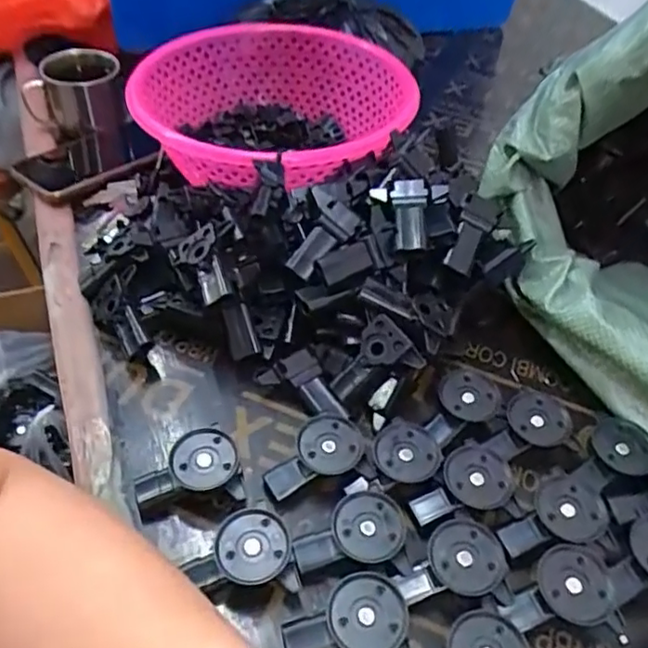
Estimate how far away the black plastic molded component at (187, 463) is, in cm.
39.7
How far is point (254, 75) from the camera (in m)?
0.58
